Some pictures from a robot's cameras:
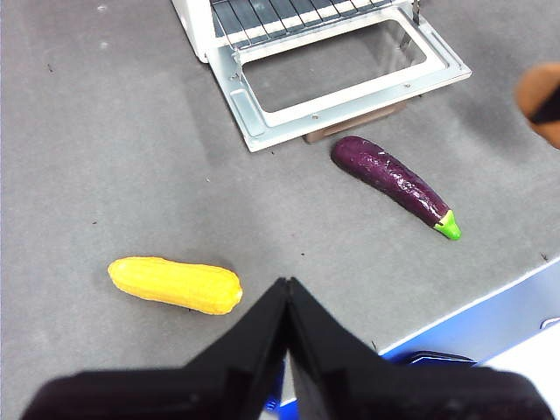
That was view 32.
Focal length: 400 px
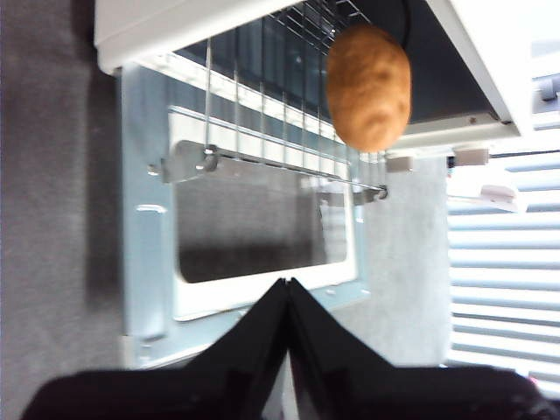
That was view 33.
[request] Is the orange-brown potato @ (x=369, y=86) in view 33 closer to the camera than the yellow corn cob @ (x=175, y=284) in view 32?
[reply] Yes
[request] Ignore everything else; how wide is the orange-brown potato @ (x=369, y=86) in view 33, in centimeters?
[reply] 6.0
